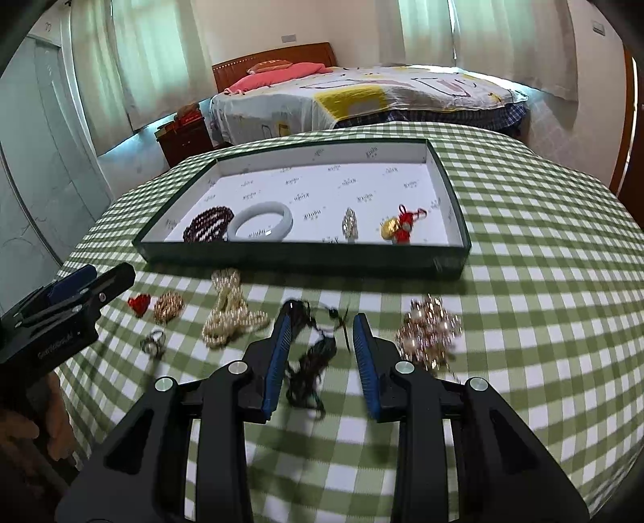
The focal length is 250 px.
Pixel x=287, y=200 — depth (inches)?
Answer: About 11.1 inches.
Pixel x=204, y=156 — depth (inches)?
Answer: About 24.4 inches.
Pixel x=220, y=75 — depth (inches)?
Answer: About 70.4 inches.
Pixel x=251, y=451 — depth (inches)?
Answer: About 4.1 inches.
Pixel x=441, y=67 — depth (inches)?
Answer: About 48.2 inches.
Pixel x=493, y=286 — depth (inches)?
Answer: About 6.1 inches.
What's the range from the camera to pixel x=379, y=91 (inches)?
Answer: Roughly 22.5 inches from the viewpoint.
